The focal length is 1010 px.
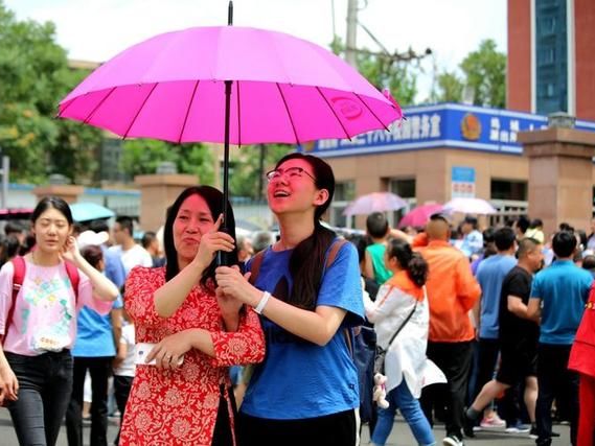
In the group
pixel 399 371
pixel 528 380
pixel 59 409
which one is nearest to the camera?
pixel 59 409

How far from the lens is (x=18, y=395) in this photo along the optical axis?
613 cm

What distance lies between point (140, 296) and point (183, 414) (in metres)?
0.51

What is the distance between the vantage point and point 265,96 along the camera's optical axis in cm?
494

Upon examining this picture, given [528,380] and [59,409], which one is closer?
[59,409]

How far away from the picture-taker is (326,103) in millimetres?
4889

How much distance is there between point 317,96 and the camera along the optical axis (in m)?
4.89

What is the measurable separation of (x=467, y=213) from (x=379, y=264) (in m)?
10.9

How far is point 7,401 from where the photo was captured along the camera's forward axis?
5702mm

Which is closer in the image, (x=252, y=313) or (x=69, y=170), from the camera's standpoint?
(x=252, y=313)

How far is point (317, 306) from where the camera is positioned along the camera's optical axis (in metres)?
4.07

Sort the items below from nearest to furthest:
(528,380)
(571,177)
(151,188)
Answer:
(528,380) → (571,177) → (151,188)

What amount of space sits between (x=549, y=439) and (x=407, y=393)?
68.6 inches

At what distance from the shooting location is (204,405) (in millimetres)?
4058

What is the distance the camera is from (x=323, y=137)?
5.01 meters

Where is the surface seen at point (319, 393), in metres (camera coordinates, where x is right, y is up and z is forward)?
(0.09, -0.69, 4.07)

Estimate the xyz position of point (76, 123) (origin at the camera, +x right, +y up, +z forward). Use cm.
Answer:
(-1340, 603, 6108)

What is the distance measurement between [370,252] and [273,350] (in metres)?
6.60

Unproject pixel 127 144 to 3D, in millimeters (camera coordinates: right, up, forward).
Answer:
(-11394, 5243, 67295)

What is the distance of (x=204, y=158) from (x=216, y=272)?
6052cm

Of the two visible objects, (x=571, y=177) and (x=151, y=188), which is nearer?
(x=571, y=177)

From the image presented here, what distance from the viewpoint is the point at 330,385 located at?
4096 mm

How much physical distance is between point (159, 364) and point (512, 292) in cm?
677
